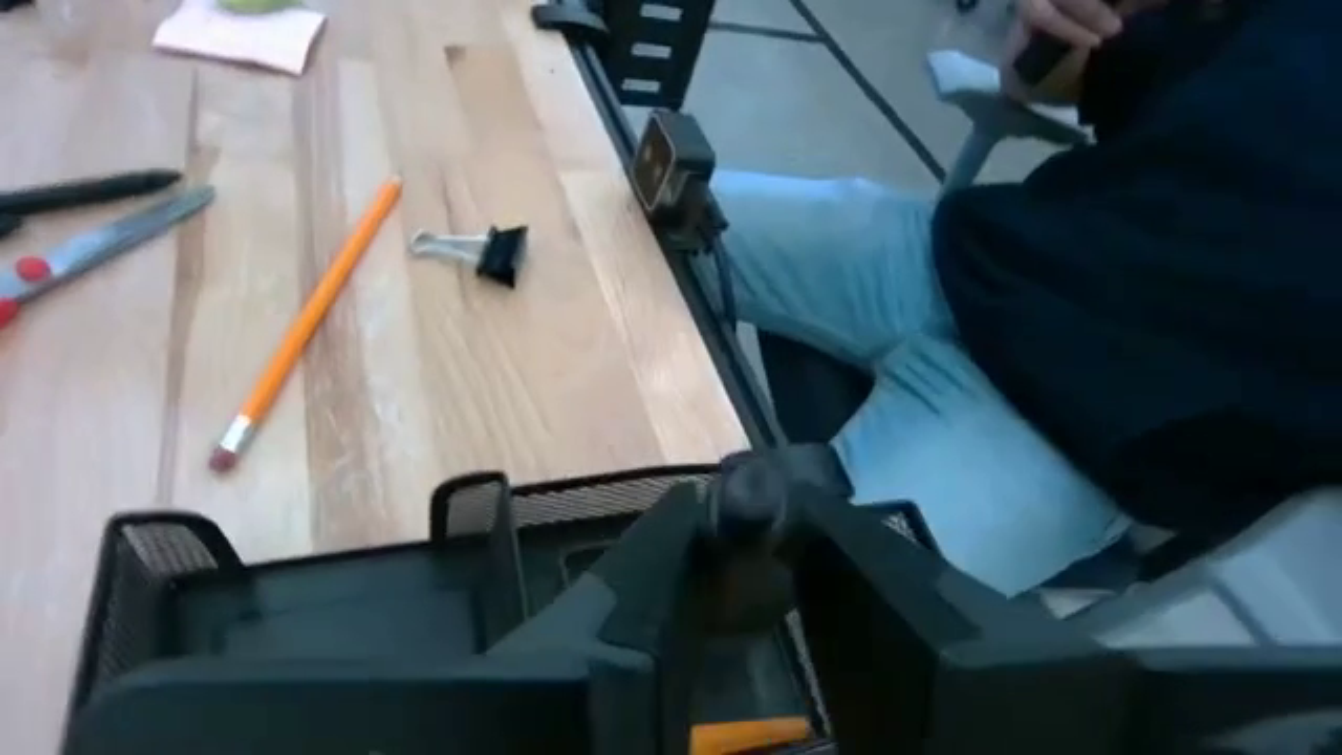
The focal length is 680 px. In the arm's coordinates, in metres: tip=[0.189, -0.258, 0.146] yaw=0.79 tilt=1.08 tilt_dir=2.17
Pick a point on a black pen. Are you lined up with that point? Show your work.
Black pen: at (68, 196)
Going straight down, the gripper lands at: (557, 722)
Gap right in the picture ≈ -0.235 m
Gap up in the picture ≈ 0.193 m
Picture right, in the arm's axes = (cos(yaw), sin(yaw)) = (cos(0.79), sin(0.79)) = (0.704, 0.710)
Picture up, in the arm's axes = (-sin(yaw), cos(yaw)) = (-0.710, 0.704)
Move = gap right * picture right + gap up * picture up = -0.235 * (0.704, 0.710) + 0.193 * (-0.710, 0.704) = (-0.302, -0.031) m
Goal = tip + move = (0.189, -0.258) + (-0.302, -0.031) = (-0.113, -0.289) m
Distance to move = sqrt((-0.302)^2 + (-0.031)^2) = 0.304 m
Lined up (within 0.02 m)? 0.304 >= 0.02, so no
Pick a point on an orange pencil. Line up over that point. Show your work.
Orange pencil: at (254, 410)
Going straight down, the gripper lands at: (557, 722)
Gap right in the picture ≈ -0.125 m
Gap up in the picture ≈ 0.100 m
Picture right, in the arm's axes = (cos(yaw), sin(yaw)) = (cos(0.79), sin(0.79)) = (0.704, 0.710)
Picture up, in the arm's axes = (-sin(yaw), cos(yaw)) = (-0.710, 0.704)
Move = gap right * picture right + gap up * picture up = -0.125 * (0.704, 0.710) + 0.100 * (-0.710, 0.704) = (-0.159, -0.018) m
Goal = tip + move = (0.189, -0.258) + (-0.159, -0.018) = (0.030, -0.276) m
Distance to move = sqrt((-0.159)^2 + (-0.018)^2) = 0.160 m
Lined up before the move (within 0.02 m)? 0.160 >= 0.02, so no
